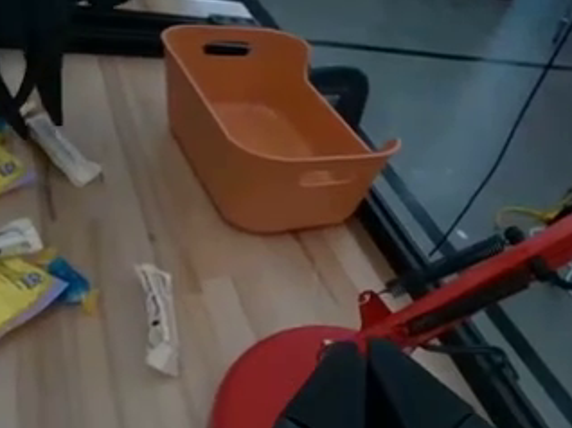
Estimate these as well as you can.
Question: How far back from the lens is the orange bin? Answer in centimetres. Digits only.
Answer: 39.4

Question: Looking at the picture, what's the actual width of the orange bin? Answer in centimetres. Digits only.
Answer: 21.9

